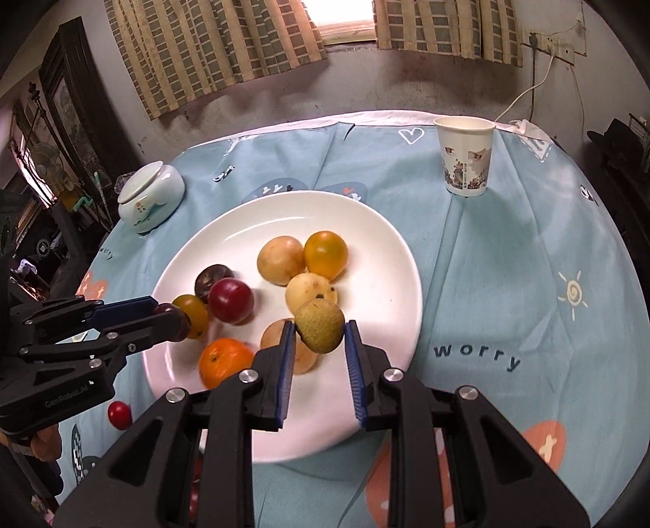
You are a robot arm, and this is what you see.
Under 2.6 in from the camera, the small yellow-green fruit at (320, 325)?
no
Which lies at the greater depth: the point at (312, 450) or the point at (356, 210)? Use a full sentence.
Of the point at (312, 450) and the point at (356, 210), the more distant from the viewpoint is the point at (356, 210).
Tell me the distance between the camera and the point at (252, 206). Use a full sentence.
The point at (252, 206) is at a depth of 10.6 in.
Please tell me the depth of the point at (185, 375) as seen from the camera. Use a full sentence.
Looking through the camera, the point at (185, 375) is about 7.3 in away.
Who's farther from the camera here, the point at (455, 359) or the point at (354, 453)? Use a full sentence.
Comparing the point at (354, 453) and the point at (455, 359), the more distant object is the point at (455, 359).
